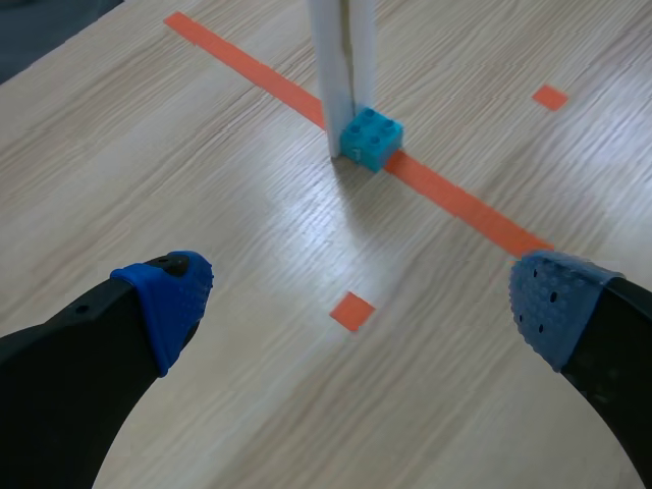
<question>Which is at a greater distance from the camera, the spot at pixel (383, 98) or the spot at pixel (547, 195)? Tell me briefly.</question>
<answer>The more distant is the spot at pixel (383, 98).</answer>
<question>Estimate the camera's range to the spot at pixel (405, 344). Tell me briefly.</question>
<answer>0.228 m or so.</answer>
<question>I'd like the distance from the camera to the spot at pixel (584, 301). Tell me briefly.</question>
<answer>It's about 0.083 m away.</answer>
